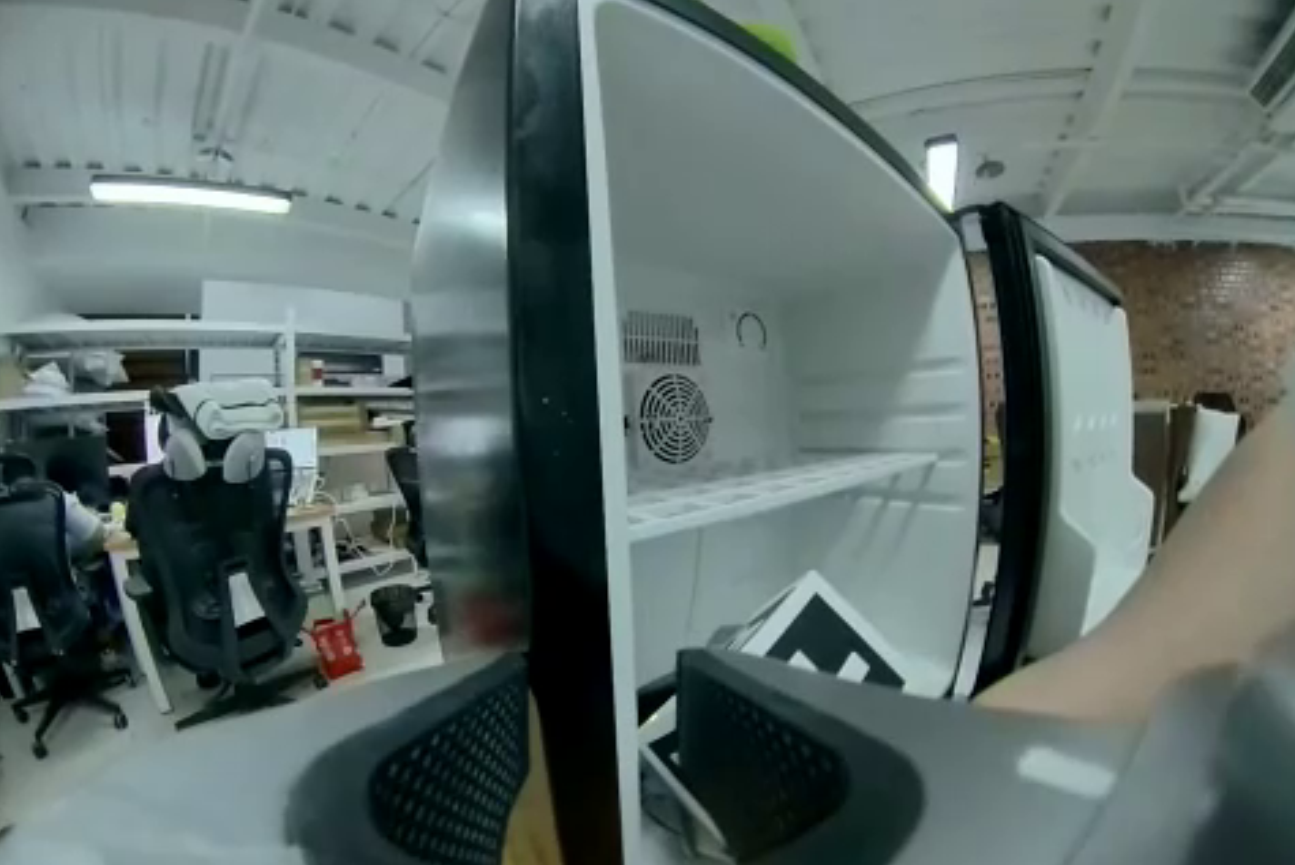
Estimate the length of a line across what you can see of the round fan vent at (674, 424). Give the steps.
Physical size ≈ 8.2 cm
Opposite edges: (674, 375), (674, 465)
Size in pixels = 465 − 375 = 90 px
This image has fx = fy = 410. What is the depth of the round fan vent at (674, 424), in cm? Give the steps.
Distance = focal length × physical size / size in pixels = 410 × 8.2 / 90 = 37.4 cm
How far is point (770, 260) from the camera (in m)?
0.339
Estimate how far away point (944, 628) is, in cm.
30.4
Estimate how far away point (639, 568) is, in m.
0.364
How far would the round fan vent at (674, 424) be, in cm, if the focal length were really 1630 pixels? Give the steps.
Distance = focal length × physical size / size in pixels = 1630 × 8.2 / 90 = 148.5 cm
